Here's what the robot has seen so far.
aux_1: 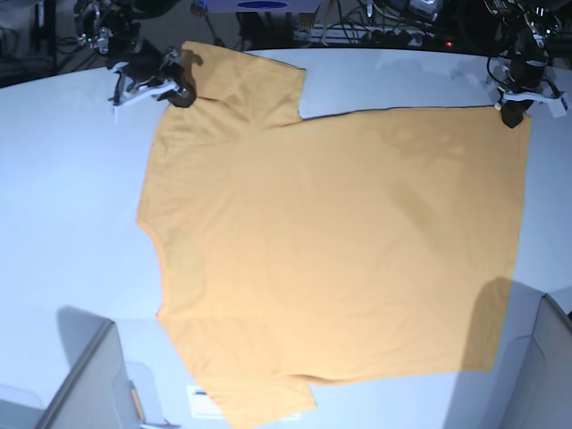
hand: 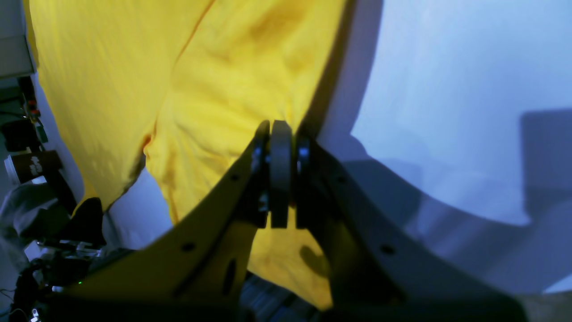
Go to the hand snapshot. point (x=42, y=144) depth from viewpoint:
32 inches
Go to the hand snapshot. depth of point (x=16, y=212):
49 inches
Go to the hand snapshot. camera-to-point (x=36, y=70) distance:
23 inches
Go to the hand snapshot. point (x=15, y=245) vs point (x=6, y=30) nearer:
Point (x=6, y=30)
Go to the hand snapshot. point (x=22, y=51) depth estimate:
22 inches
